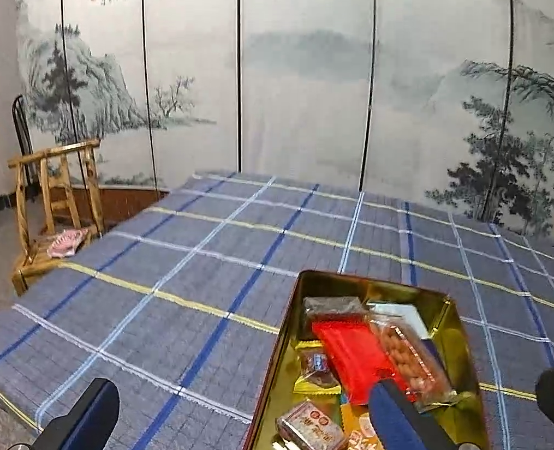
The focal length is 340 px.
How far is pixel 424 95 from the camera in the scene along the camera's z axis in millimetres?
1054

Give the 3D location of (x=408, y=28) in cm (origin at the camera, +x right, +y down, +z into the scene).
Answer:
(46.6, -70.8, 97.1)

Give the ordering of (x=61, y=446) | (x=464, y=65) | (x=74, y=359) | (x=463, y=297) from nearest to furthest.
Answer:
(x=61, y=446) < (x=74, y=359) < (x=463, y=297) < (x=464, y=65)

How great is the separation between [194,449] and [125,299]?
218mm

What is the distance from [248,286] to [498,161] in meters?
1.108

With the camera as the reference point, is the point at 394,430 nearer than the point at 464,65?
Yes

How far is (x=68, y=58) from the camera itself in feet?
4.549

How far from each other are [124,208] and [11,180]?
172.7 centimetres

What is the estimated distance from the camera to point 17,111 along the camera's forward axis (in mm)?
2129

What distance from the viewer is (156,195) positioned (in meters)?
1.643

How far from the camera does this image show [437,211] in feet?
2.301

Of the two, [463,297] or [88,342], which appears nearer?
[88,342]

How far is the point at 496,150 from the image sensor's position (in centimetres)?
101.9

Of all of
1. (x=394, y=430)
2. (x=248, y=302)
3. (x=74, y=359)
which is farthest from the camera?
(x=248, y=302)

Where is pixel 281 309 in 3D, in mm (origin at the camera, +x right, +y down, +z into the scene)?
(5, 95, 369)

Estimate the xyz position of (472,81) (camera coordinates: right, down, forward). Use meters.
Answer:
(0.686, -0.534, 0.961)

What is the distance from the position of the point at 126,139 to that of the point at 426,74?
1378 mm

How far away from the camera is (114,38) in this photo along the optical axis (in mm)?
1312

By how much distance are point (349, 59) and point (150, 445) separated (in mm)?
1230

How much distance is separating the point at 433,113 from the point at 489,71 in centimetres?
28.7

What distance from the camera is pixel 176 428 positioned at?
0.223 meters

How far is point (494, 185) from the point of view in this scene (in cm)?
107.1

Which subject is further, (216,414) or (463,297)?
(463,297)
